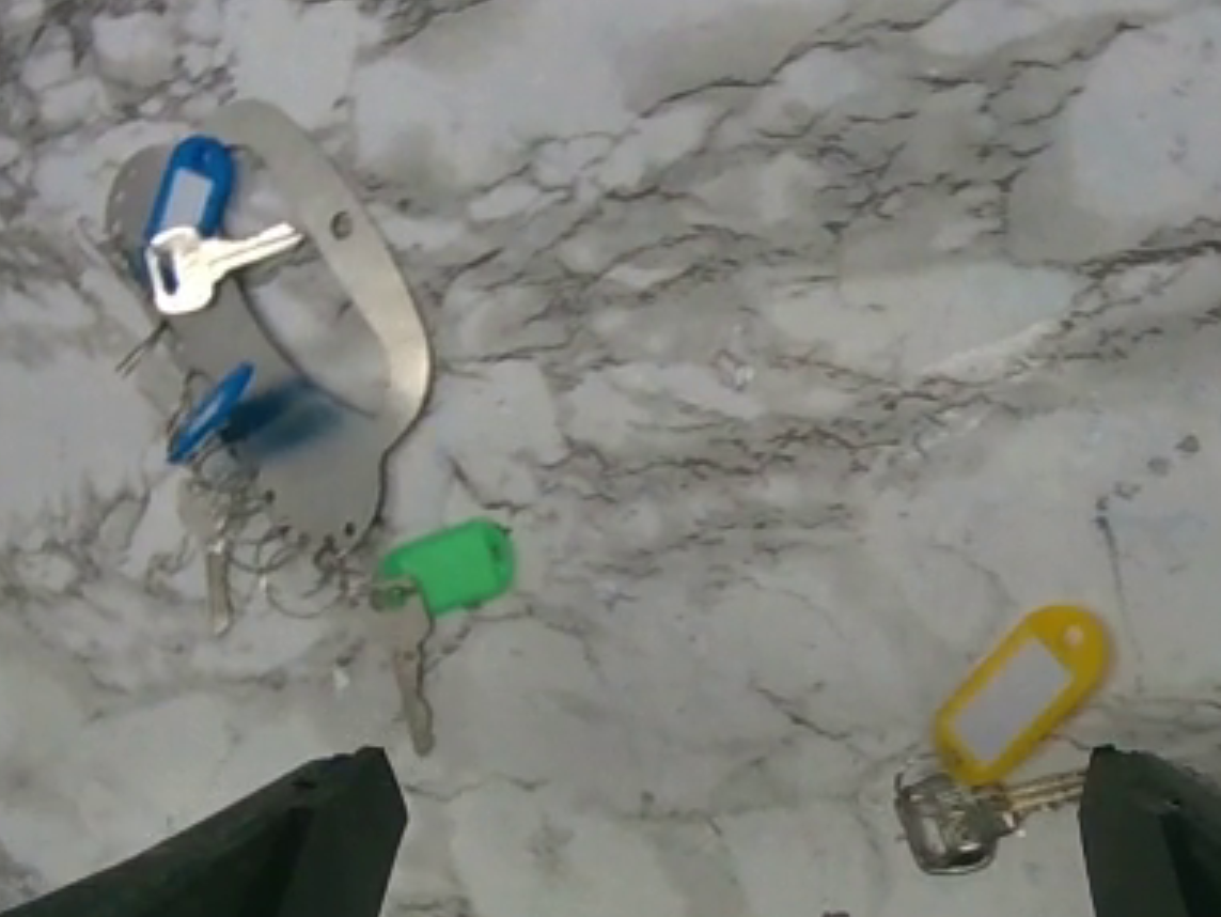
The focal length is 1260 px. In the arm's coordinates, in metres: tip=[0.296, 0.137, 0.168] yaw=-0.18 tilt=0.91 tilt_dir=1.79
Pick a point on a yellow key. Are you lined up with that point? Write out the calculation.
Yellow key: at (1020, 690)
Where the gripper would land if lowered vertically: (1051, 664)
Gap right in the picture ≈ -0.007 m
Gap up in the picture ≈ -0.006 m
Picture right, in the arm's axes = (cos(yaw), sin(yaw)) = (cos(-0.18), sin(-0.18)) = (0.984, -0.179)
Picture up, in the arm's axes = (-sin(yaw), cos(yaw)) = (0.179, 0.984)
Move = gap right × picture right + gap up × picture up = -0.007 × (0.984, -0.179) + (-0.006) × (0.179, 0.984) = (-0.008, -0.005) m
Target = tip + move = (0.296, 0.137) + (-0.008, -0.005) = (0.288, 0.132) m
Length of the move = √((-0.008)² + (-0.005)²) = 0.009 m
Lined up (within 0.02 m)? 0.009 < 0.02, so yes
